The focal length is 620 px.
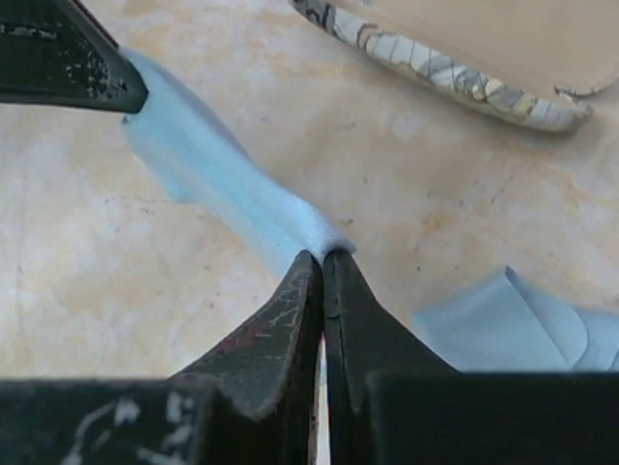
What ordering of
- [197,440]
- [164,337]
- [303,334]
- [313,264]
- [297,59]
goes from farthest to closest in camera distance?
[297,59]
[164,337]
[313,264]
[303,334]
[197,440]

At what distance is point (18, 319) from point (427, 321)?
8.58 inches

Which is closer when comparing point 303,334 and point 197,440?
point 197,440

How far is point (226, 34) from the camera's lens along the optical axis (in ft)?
1.22

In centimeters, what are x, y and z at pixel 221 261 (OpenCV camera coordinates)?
(-4.2, 1.3, 30.8)

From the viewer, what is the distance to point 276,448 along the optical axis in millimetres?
50

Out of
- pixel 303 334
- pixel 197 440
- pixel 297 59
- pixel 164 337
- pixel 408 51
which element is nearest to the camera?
pixel 197 440

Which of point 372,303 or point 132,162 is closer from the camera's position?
point 372,303

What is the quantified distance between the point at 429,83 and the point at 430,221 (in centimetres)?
6.2

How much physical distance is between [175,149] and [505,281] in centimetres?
12.9

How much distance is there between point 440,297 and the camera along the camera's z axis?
26.5 cm

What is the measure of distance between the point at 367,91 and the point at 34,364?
0.711 ft

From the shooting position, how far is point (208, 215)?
32.2 centimetres

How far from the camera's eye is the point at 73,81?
0.690 feet

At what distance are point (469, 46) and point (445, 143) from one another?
5.2cm

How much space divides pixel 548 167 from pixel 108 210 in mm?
229

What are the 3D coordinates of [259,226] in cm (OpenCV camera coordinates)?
(-1.3, -0.2, 16.1)

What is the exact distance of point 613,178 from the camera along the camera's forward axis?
0.26m

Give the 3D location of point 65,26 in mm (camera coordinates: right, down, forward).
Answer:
(-80, -68, 202)

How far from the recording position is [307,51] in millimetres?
345

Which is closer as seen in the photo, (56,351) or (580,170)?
(580,170)

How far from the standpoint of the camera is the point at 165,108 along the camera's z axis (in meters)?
0.22

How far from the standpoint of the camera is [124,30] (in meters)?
0.40
